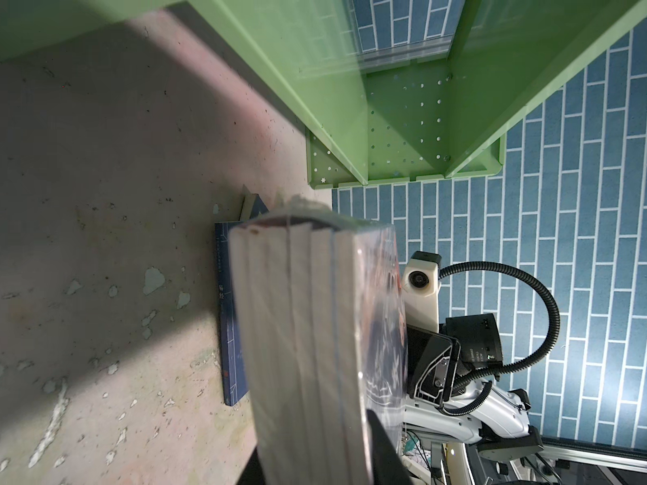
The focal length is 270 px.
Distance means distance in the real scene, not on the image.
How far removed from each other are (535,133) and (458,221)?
26.4cm

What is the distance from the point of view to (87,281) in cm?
16.4

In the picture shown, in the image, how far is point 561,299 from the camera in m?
0.714

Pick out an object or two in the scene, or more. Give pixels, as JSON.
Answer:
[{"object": "page block", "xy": [304, 336]}]

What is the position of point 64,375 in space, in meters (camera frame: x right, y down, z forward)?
(-0.148, 0.071, 0.149)

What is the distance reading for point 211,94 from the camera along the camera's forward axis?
0.288m

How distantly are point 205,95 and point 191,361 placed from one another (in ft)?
0.785

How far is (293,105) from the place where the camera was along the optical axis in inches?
7.04

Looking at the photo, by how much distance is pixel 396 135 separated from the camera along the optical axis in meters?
0.538

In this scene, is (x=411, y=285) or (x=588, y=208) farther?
(x=588, y=208)

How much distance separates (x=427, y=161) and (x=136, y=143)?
0.466m

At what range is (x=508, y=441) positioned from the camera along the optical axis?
1.385ft

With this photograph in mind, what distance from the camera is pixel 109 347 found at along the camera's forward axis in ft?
0.569

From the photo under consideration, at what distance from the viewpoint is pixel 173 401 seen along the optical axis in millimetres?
221

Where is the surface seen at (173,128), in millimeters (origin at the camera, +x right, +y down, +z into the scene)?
(-127, -89, 237)

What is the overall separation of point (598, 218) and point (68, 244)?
0.985 metres

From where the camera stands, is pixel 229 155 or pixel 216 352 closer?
pixel 216 352

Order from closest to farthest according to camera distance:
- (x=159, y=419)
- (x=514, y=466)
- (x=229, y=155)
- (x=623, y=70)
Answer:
(x=159, y=419) → (x=229, y=155) → (x=514, y=466) → (x=623, y=70)
